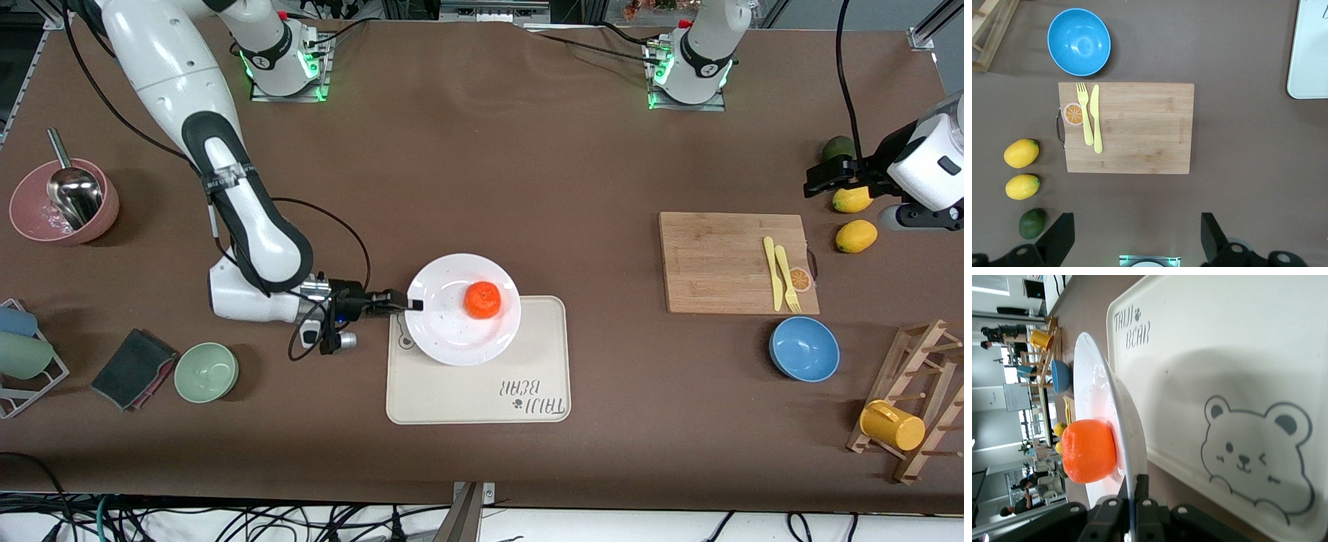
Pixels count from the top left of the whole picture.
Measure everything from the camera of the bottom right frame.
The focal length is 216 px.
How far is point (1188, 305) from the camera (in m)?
0.242
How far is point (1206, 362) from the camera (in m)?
0.229
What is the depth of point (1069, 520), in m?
0.102
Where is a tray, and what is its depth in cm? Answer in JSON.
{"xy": [1240, 374], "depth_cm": 19.7}
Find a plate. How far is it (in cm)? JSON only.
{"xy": [1095, 386], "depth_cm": 25.0}
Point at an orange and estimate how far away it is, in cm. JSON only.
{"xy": [1088, 449], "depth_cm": 21.5}
